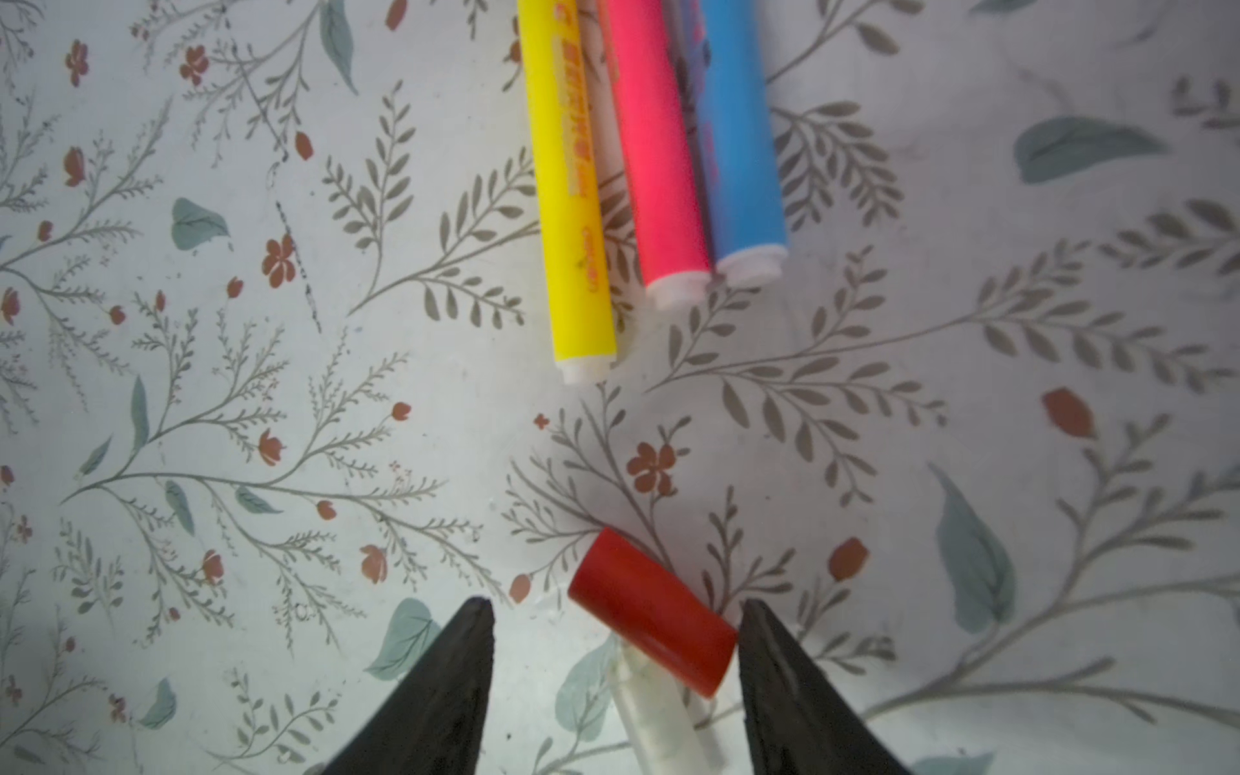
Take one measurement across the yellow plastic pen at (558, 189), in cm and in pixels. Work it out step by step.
Real size ≈ 1.4 cm
Edge pixels: (538, 192), (596, 186)
Size in pixels = √((596 - 538)² + (192 - 186)²) = 58 px
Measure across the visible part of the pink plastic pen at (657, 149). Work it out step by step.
Real size ≈ 1.4 cm
Edge pixels: (623, 156), (688, 144)
Size in pixels = √((688 - 623)² + (156 - 144)²) = 66 px
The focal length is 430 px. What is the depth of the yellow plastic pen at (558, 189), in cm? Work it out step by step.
Depth = focal length · real size / size in pixels = 430 · 1.4 / 58 = 10.4 cm
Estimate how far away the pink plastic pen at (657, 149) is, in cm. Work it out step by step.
Depth = focal length · real size / size in pixels = 430 · 1.4 / 66 = 9.1 cm
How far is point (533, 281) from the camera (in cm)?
11.9
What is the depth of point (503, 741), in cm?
12.5
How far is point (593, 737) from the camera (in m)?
0.117
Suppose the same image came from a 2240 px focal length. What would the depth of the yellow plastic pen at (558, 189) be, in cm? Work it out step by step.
Depth = focal length · real size / size in pixels = 2240 · 1.4 / 58 = 54.1 cm
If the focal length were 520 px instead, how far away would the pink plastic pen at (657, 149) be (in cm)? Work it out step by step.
Depth = focal length · real size / size in pixels = 520 · 1.4 / 66 = 11.0 cm
